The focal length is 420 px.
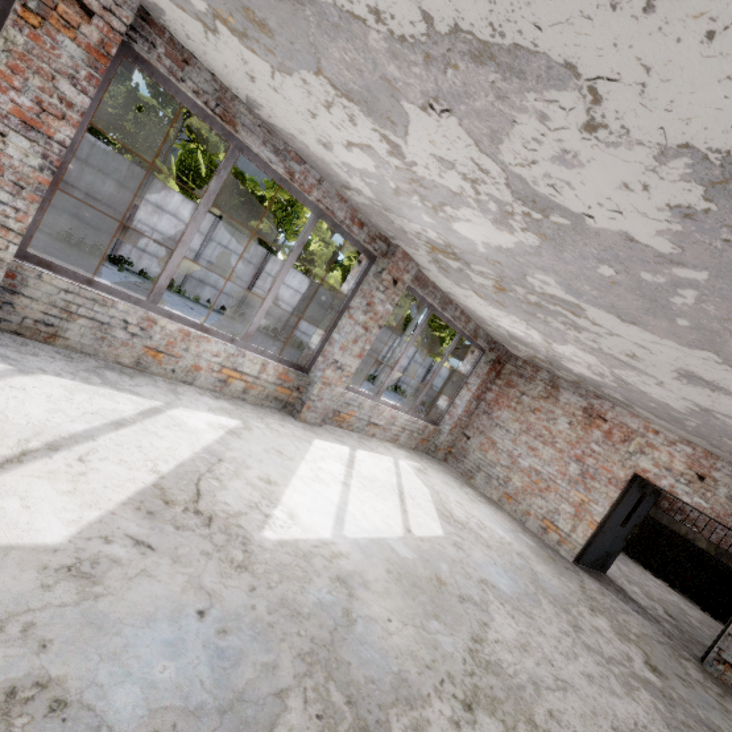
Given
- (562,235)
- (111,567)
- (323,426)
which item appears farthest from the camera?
(323,426)

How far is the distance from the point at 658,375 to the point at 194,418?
214 inches

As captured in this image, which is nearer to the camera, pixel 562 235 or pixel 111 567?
pixel 111 567

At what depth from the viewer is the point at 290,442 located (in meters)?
5.75

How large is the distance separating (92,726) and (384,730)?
4.84 feet

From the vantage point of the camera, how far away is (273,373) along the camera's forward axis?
642 cm

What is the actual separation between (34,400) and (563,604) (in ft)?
21.6

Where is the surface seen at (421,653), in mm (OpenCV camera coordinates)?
(420, 2163, 3045)

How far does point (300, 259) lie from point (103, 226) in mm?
14277

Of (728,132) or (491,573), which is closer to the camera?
(728,132)

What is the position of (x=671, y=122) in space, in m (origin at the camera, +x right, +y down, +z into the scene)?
(1.24, -0.98, 1.70)

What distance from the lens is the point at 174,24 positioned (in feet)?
12.6

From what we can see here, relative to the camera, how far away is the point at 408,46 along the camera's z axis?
7.41 ft

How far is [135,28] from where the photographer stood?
12.9 ft

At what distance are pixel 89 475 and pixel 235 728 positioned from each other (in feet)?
6.32

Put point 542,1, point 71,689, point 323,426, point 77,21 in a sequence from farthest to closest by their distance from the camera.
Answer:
point 323,426 > point 77,21 > point 71,689 > point 542,1

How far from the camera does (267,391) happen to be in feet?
21.3

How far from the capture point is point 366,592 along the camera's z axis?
11.2 ft

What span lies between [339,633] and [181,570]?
44.3 inches

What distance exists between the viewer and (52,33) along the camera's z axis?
138 inches

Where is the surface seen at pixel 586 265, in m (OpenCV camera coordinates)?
(1.78, -0.80, 3.36)

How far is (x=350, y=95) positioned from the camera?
3124 mm

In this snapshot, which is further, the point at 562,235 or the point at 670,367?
the point at 670,367
